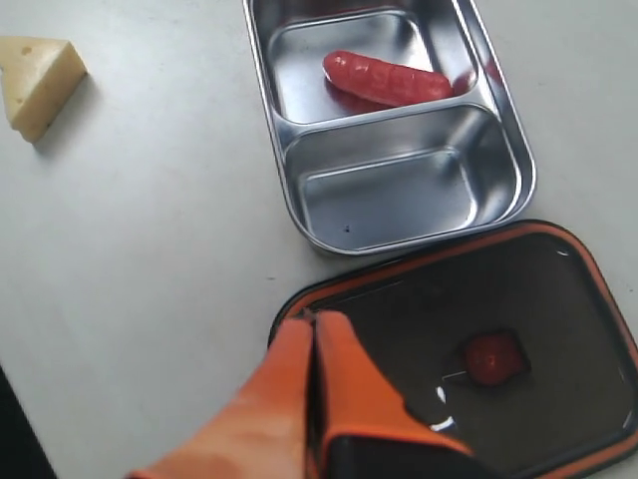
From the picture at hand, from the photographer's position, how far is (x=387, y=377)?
313 mm

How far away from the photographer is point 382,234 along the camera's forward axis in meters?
0.34

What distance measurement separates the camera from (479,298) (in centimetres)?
33.0

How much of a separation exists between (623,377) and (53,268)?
37.8 cm

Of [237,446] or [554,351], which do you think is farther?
[554,351]

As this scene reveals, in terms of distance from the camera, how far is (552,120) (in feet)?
1.25

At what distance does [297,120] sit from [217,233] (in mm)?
105

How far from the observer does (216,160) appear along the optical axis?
362mm

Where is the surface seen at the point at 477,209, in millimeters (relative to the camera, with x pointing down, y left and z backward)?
(-8, -113, -349)

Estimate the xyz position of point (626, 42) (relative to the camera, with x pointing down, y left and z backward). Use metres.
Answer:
(-0.146, -0.254, -0.408)

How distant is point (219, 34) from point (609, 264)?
34.0 centimetres

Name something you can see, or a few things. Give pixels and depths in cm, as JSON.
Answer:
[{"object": "lid", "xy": [558, 299], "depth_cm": 33.2}, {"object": "small orange valve", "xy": [492, 359], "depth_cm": 31.1}]

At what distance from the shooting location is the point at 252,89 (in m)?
0.38

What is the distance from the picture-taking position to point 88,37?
0.40 metres

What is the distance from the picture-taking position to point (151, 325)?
321 mm

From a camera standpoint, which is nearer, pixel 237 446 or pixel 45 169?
pixel 237 446

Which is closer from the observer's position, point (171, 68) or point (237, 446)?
point (237, 446)

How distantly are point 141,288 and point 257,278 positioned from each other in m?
0.08
